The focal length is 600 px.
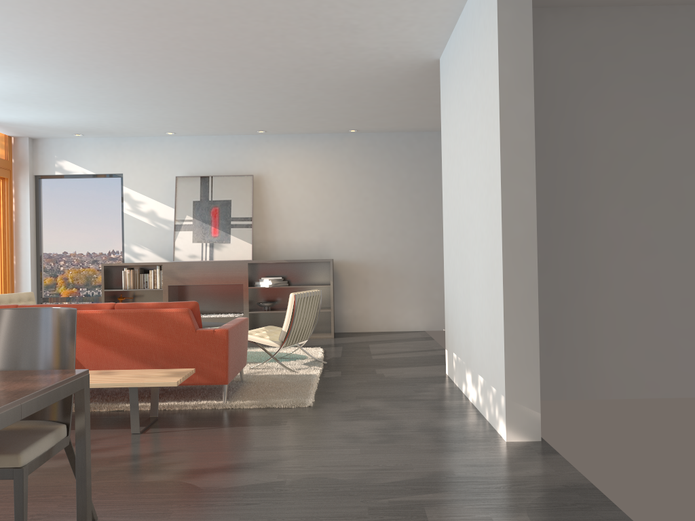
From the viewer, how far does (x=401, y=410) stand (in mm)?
4594

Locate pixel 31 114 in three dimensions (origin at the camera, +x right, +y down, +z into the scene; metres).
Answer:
(-4.18, -1.86, 7.97)

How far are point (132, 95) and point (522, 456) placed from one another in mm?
5962

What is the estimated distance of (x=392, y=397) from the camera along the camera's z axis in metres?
5.00

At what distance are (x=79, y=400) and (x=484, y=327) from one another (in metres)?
2.75

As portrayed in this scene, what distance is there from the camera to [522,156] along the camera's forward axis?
3773 mm

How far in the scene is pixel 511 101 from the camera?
3.77 m

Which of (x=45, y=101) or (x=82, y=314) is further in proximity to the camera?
(x=45, y=101)

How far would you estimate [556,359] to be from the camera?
4807 mm

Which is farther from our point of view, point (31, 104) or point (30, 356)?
point (31, 104)

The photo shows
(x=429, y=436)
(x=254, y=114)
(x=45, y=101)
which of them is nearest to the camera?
(x=429, y=436)

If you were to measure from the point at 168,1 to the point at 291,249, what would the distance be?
5286 millimetres

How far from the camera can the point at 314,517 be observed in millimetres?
2706

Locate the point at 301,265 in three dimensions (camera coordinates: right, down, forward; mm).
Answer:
(-711, 160, 9339)

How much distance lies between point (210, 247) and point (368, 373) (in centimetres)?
406

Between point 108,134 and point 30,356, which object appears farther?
point 108,134

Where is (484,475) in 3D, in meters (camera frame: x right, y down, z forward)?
(0.73, 1.17, 3.19)

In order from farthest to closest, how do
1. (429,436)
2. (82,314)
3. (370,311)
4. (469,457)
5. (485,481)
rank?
(370,311) > (82,314) > (429,436) > (469,457) > (485,481)

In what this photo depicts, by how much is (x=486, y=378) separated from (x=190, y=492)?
217 cm

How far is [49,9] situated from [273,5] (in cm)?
174

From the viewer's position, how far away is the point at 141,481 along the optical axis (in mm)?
3202

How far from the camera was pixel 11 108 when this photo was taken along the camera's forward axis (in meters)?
7.64

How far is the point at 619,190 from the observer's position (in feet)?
15.8
